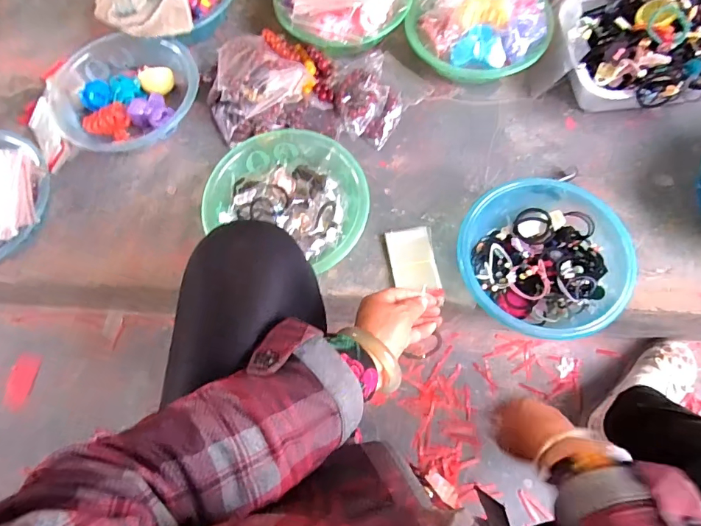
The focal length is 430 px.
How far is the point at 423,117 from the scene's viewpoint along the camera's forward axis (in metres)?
0.739

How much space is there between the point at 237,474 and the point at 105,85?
689 mm

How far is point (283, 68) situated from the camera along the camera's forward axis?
66.5 centimetres

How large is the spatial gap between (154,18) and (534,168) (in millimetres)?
676

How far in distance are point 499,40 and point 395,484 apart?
659 millimetres

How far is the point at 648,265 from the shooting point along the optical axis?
0.637m

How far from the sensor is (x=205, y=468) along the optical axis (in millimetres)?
289

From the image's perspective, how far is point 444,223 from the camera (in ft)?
2.221

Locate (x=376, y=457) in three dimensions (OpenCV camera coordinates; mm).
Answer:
(23, 173, 383)

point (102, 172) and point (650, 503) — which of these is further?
point (102, 172)

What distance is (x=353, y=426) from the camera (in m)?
0.367

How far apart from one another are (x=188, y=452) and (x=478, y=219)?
477 millimetres

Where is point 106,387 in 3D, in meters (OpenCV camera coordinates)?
(-0.466, 0.238, 0.823)

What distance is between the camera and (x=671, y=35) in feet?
2.063

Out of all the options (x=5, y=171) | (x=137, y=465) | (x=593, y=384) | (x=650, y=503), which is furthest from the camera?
(x=593, y=384)

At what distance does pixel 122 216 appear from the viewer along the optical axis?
689 millimetres

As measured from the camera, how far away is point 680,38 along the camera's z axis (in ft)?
2.077

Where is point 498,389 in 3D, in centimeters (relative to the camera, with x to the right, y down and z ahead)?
(26.1, 22.4, 76.2)

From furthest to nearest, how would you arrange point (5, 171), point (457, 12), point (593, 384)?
point (593, 384), point (457, 12), point (5, 171)

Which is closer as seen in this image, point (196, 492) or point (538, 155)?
point (196, 492)

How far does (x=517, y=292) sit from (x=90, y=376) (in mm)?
780

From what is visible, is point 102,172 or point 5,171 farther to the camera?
point 102,172
